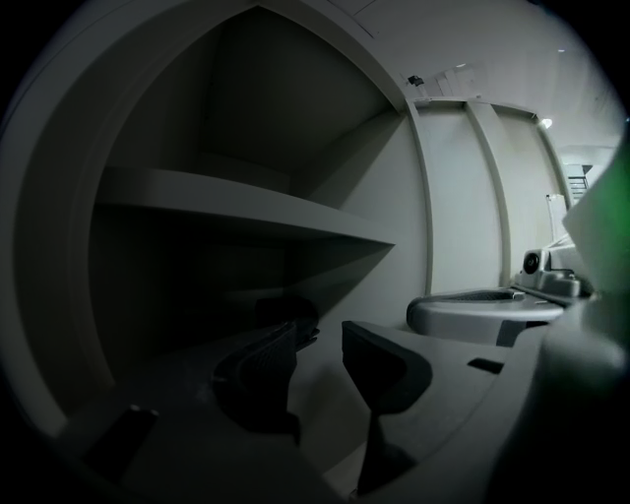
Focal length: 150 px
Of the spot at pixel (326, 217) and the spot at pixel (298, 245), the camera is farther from the spot at pixel (298, 245).
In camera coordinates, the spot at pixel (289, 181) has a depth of 48.2 cm.
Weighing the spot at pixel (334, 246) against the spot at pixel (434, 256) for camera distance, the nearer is the spot at pixel (434, 256).
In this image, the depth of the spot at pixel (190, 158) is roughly 23.1 cm.
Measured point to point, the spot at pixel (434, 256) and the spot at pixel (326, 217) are 14.3 cm apart.
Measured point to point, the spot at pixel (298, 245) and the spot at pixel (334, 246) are 14.1 cm apart.
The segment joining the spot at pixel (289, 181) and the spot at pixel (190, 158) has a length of 31.1 cm.
